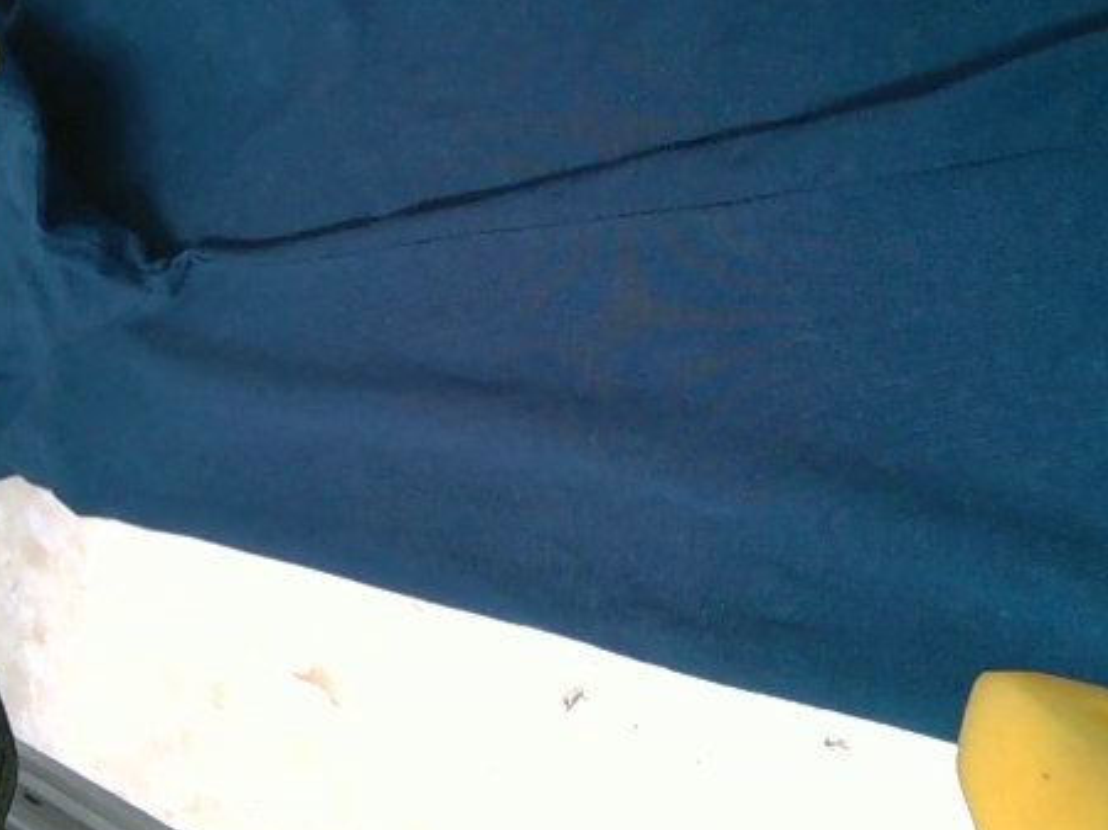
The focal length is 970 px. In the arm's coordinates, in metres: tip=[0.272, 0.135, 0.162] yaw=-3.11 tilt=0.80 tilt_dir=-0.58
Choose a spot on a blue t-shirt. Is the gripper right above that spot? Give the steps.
Blue t-shirt: pixel (653, 210)
Going straight down, the gripper lands at: (924, 508)
Gap right in the picture ≈ -0.064 m
Gap up in the picture ≈ 0.068 m
Picture right, in the arm's axes = (cos(yaw), sin(yaw)) = (cos(-3.11), sin(-3.11)) = (-1.000, -0.032)
Picture up, in the arm's axes = (-sin(yaw), cos(yaw)) = (0.032, -1.000)
Move = gap right × picture right + gap up × picture up = -0.064 × (-1.000, -0.032) + 0.068 × (0.032, -1.000) = (0.066, -0.066) m
Goal = tip + move = (0.272, 0.135) + (0.066, -0.066) = (0.338, 0.069) m
Distance to move = √(0.066² + (-0.066)²) = 0.093 m
Lined up (within 0.02 m)? 0.093 ≥ 0.02, so no
